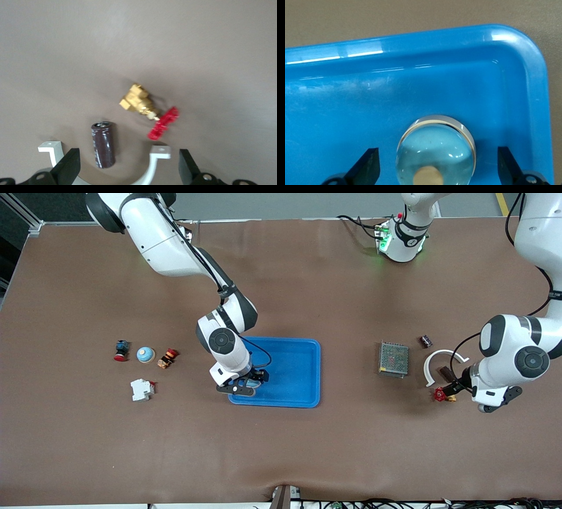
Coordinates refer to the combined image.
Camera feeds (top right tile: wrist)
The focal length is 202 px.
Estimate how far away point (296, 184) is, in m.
0.188
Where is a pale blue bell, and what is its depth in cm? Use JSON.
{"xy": [435, 159], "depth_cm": 13.5}
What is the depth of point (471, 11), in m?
0.162
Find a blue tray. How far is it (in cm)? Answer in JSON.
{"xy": [440, 40], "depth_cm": 13.4}
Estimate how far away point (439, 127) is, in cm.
14.9
